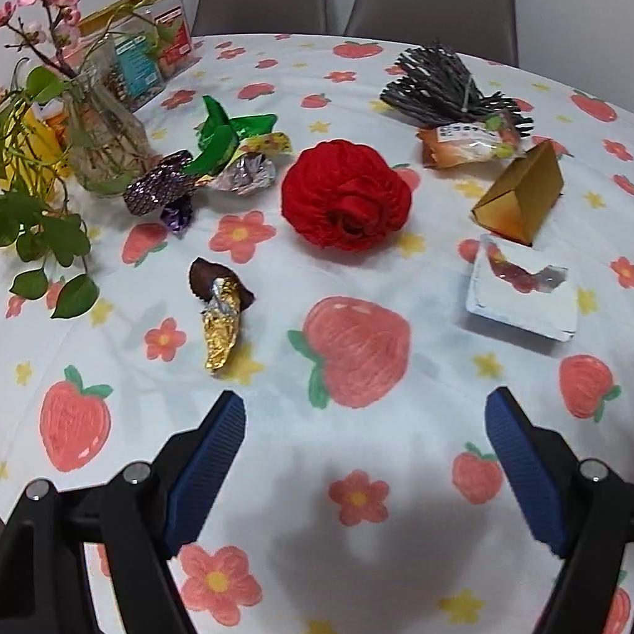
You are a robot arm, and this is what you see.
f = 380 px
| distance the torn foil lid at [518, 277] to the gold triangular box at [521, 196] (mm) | 67 |
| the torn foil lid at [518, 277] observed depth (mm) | 245 |
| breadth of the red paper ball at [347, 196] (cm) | 8 |
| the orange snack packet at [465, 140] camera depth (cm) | 31 |
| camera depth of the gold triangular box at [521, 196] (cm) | 26 |
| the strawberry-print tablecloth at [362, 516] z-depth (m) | 0.19 |
